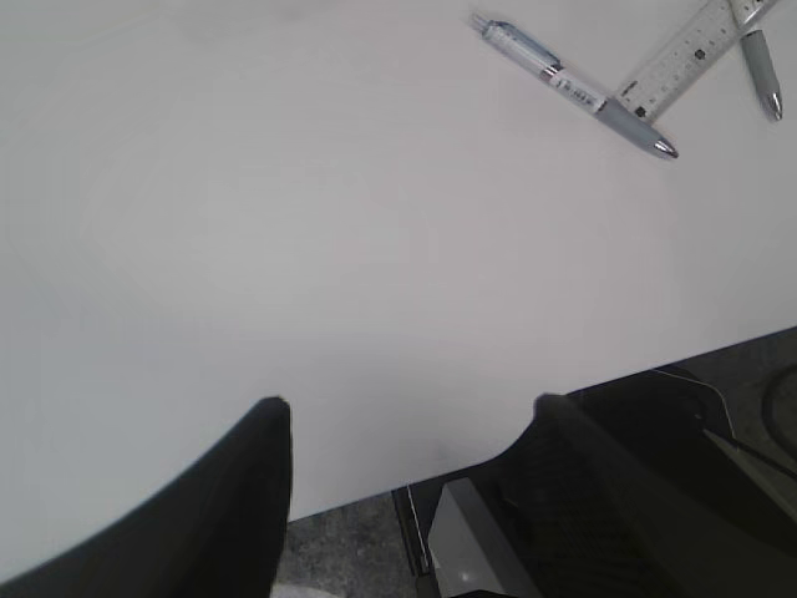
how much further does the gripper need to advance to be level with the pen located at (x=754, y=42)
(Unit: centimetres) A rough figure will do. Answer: about 30 centimetres
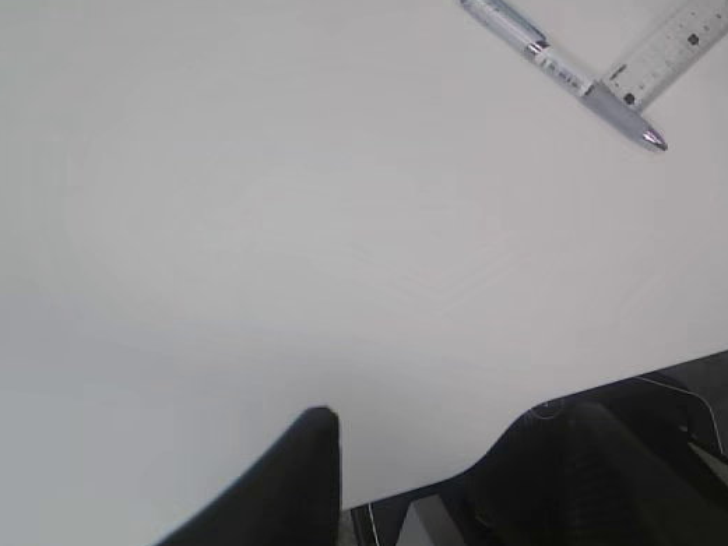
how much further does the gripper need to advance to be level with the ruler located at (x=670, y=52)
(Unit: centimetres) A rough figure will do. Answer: about 31 centimetres
